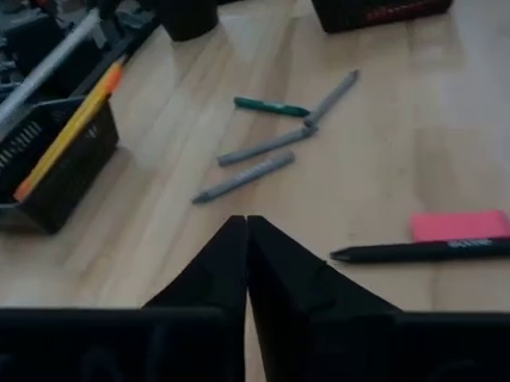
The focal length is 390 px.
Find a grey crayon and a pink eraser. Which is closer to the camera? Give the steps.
Grey crayon: pixel (282, 160), depth ≈ 30.6 cm
Pink eraser: pixel (460, 226), depth ≈ 21.5 cm
Compare the depths: 21.5 < 30.6
Closer: pink eraser
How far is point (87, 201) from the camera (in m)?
0.357
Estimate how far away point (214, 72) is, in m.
0.473
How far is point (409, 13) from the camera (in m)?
0.409
